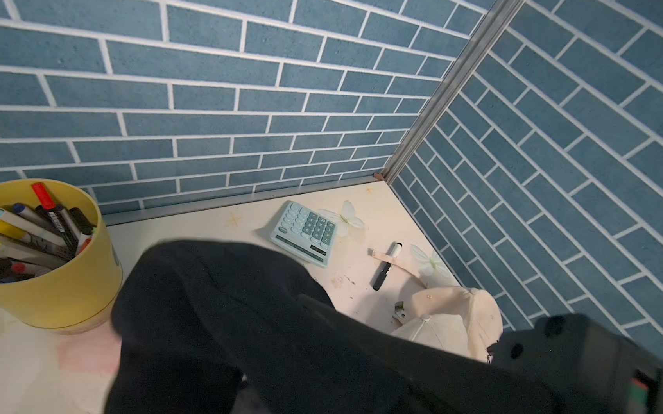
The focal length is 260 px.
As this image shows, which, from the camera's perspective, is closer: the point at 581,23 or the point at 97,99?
the point at 97,99

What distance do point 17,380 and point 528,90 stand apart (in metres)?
0.896

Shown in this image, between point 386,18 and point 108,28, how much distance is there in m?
0.382

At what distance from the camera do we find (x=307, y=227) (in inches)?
21.26

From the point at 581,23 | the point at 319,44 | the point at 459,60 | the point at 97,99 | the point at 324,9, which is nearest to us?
the point at 97,99

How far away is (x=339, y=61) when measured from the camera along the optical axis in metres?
0.472

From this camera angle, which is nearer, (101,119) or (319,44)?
(101,119)

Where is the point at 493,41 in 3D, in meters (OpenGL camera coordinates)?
(0.327, 0.312, -0.596)

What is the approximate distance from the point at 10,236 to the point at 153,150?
192mm

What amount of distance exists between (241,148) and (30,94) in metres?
0.266

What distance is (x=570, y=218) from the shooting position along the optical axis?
0.530 m

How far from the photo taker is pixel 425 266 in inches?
25.56

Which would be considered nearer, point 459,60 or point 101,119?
point 101,119

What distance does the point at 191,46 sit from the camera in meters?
0.332

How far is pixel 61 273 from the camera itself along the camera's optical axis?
0.224 meters

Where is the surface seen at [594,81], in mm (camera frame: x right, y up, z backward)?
(437, 193, -495)

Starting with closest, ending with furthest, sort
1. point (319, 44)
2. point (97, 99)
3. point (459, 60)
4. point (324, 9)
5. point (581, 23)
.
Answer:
point (97, 99)
point (324, 9)
point (319, 44)
point (581, 23)
point (459, 60)

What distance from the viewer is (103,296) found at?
0.288m

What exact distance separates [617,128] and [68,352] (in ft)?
2.841

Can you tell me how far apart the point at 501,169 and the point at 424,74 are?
257 millimetres

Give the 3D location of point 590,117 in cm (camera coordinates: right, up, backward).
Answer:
(44.2, 14.0, -50.1)

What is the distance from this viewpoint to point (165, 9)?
0.970 feet

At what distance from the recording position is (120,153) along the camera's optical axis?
375 millimetres
